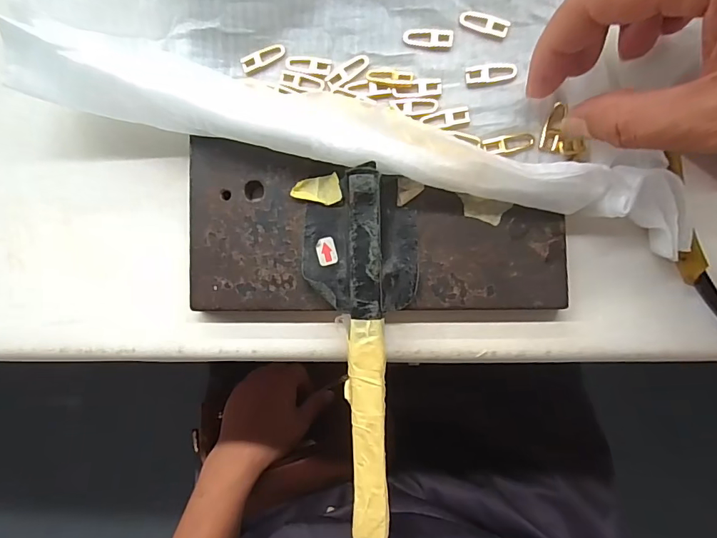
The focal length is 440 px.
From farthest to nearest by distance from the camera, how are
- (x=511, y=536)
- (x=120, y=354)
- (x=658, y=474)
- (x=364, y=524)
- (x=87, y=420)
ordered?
(x=87, y=420) → (x=658, y=474) → (x=511, y=536) → (x=120, y=354) → (x=364, y=524)

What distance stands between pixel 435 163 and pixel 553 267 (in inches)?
2.88

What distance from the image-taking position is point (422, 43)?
0.213 m

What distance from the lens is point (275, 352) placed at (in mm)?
227

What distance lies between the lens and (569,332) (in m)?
0.216

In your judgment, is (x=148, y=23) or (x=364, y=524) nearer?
(x=364, y=524)

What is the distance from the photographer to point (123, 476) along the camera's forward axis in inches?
65.73

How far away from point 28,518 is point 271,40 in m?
1.889

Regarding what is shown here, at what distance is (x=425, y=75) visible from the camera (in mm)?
213

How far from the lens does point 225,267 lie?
0.716 ft

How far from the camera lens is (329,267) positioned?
21.4 centimetres

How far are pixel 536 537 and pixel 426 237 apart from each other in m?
0.332

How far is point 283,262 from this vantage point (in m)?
0.217

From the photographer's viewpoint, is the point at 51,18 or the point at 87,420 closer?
the point at 51,18

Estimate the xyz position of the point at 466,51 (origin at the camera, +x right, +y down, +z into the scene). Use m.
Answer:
(0.050, -0.102, 0.214)

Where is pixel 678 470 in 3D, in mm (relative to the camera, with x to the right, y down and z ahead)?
(389, 247, 574)

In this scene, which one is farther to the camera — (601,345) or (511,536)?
(511,536)

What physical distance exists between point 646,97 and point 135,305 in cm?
24.6

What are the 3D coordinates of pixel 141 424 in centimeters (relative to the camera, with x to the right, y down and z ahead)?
(-87.3, 62.3, 172.7)

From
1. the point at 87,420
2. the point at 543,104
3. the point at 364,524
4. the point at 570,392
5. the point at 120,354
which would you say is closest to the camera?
the point at 364,524

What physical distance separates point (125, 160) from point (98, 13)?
0.232ft

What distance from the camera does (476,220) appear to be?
8.34 inches
